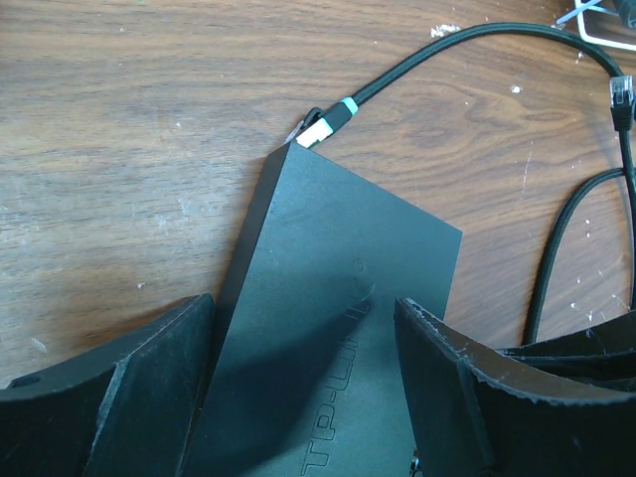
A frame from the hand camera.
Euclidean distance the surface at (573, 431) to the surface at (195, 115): 15 cm.
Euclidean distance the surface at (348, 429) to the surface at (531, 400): 11 cm.
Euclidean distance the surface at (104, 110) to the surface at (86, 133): 1 cm.
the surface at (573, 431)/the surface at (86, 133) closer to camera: The surface at (573, 431).
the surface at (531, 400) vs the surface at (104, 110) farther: The surface at (104, 110).
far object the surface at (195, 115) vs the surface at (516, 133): The surface at (516, 133).
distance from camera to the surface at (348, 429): 15 cm.
